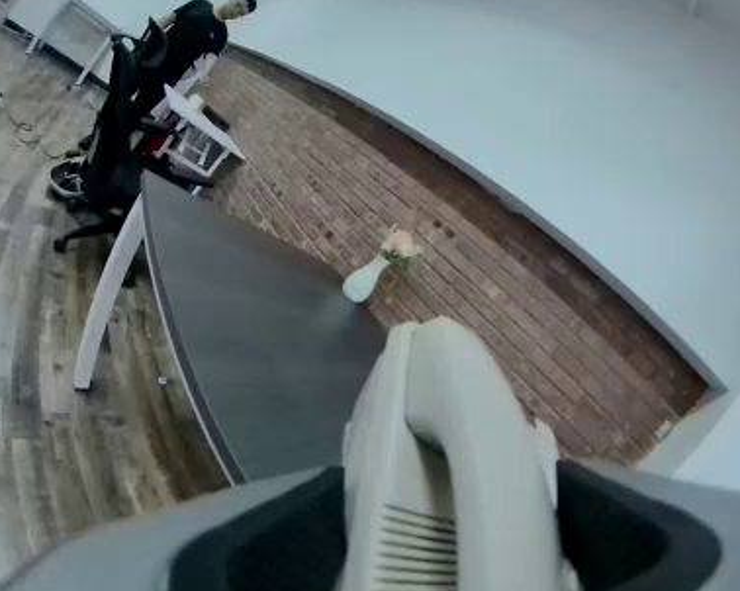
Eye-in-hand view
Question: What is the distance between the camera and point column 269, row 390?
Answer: 18 inches

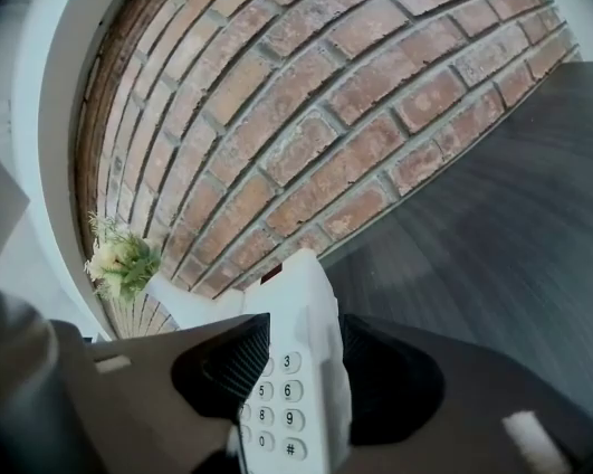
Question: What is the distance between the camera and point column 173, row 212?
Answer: 12 inches

